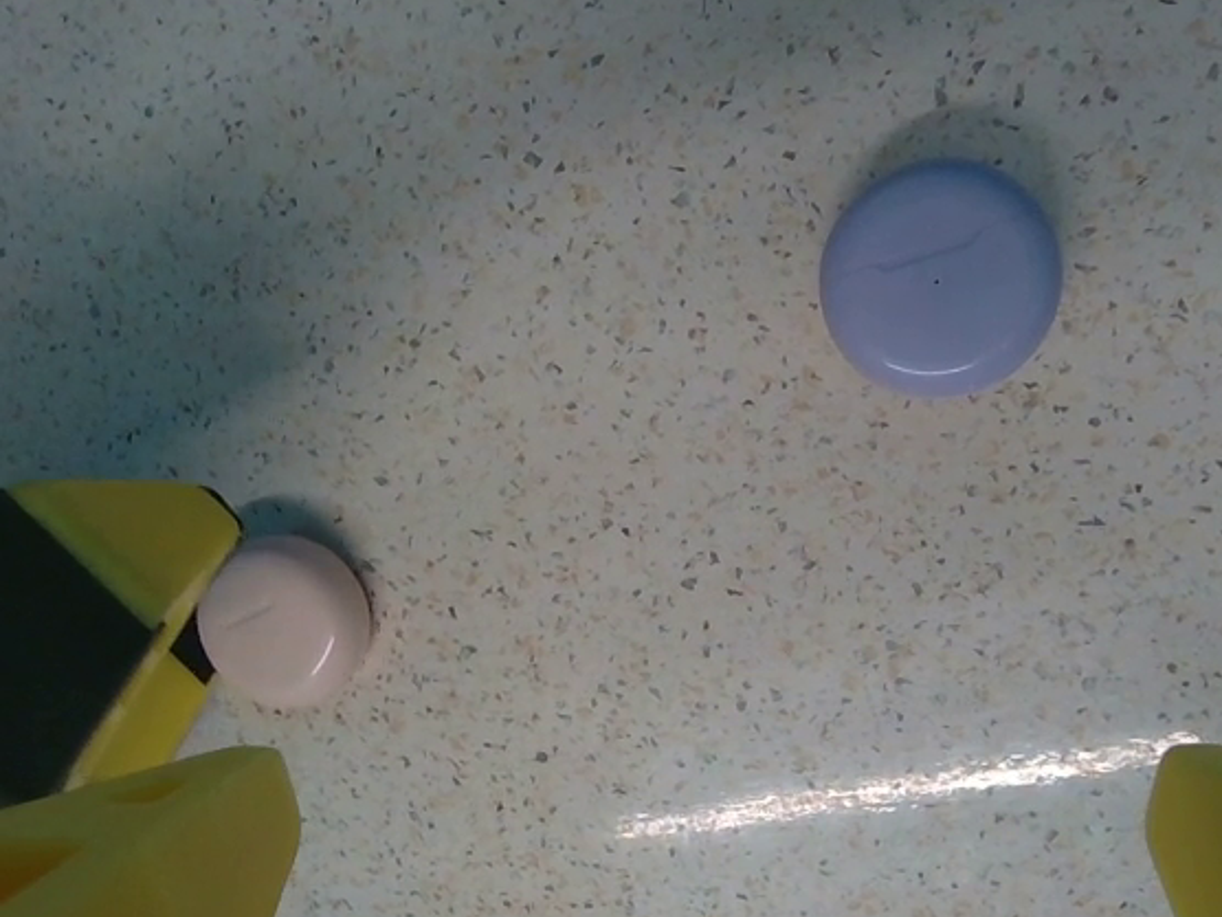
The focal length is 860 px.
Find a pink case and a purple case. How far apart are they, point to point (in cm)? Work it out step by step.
Pink case: at (286, 621), depth ≈ 24.4 cm
Purple case: at (939, 275), depth ≈ 17.3 cm
Gap across the image ≈ 18.6 cm
Depth gap = 24.4 − 17.3 = 7.1 cm
Straight-line distance = √(gap across the image² + depth gap²) = √(18.6² + 7.1²) = 19.9 cm
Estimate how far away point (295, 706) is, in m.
0.252
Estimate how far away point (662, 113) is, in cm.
20.3
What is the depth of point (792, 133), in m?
0.196
